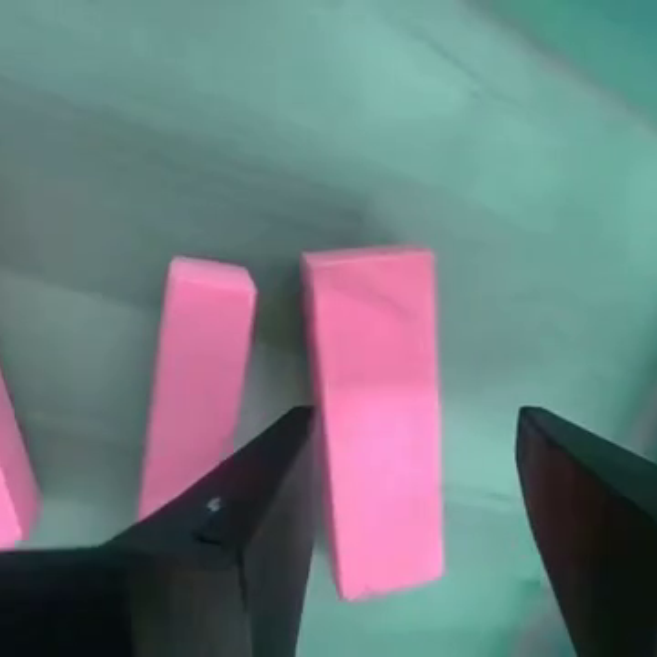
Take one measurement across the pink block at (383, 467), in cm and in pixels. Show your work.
Real span ≈ 7.3 cm
Opposite edges: (367, 248), (392, 590)
Span in the image = √((392 − 367)² + (590 − 248)²) = 343 px
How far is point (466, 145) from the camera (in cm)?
13.0
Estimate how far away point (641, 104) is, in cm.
13.8
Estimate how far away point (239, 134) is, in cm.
11.7
